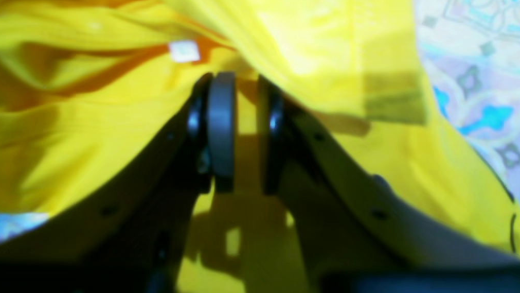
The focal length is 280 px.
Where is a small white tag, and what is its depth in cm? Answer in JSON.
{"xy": [183, 52], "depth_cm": 14.6}
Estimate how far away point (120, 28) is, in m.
0.143
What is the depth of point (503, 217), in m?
0.128
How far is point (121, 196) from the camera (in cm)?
6.1
